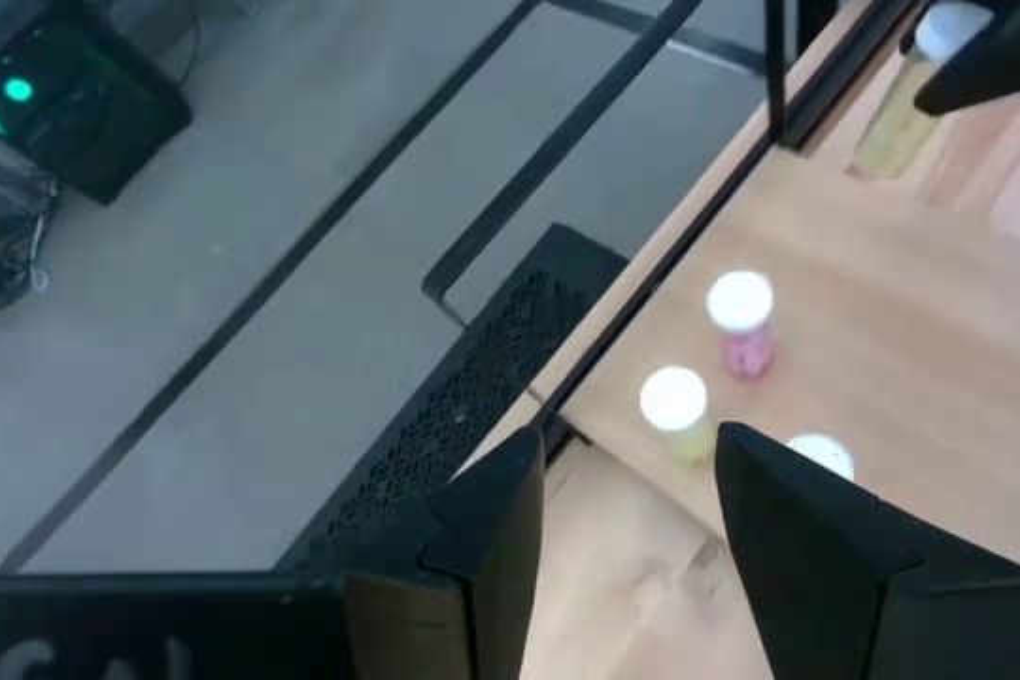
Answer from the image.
After a pan to centre the small bottle @ (903, 121) that goes twice as far as needed, on which side of centre does the small bottle @ (903, 121) end up, left or right? left
If the camera panned right, would the small bottle @ (903, 121)'s distance from the centre of the view grow? no
Would shoving the white cap @ (673, 397) rightward bring it closer to the middle of the picture? no
Suppose the arm on whichever side of the frame is closer handles the pink bottle @ (741, 293). Is that the left-side arm? no
